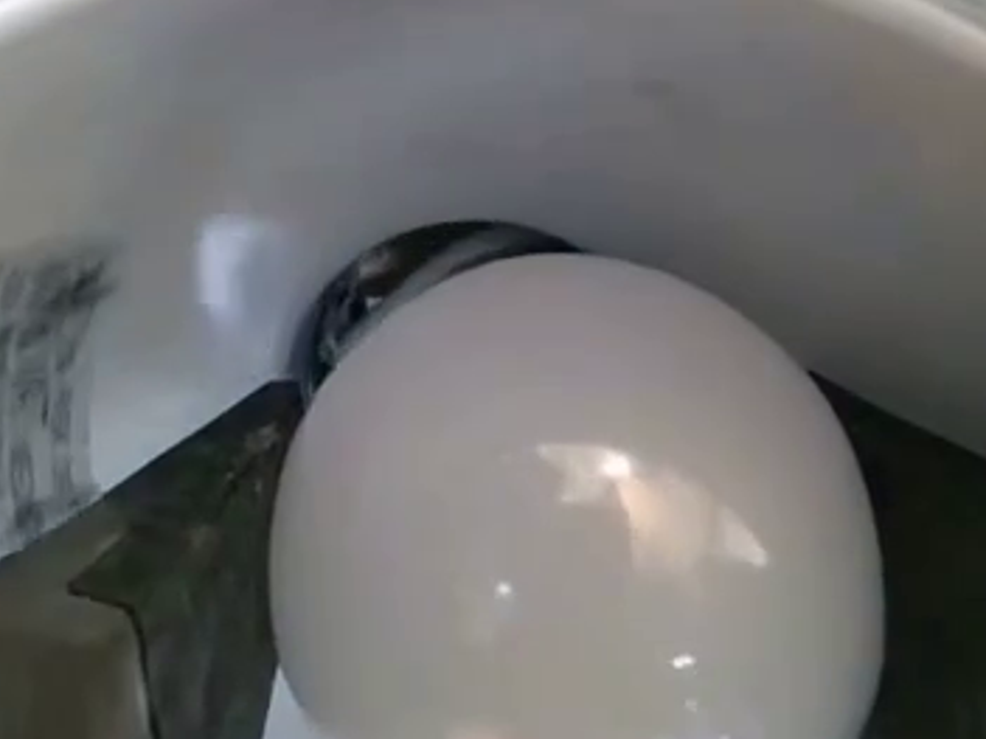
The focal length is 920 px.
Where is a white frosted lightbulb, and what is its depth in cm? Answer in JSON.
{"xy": [577, 538], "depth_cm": 7.4}
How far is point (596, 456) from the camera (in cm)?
7.5
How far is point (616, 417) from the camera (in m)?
0.08
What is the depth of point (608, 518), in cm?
7.4
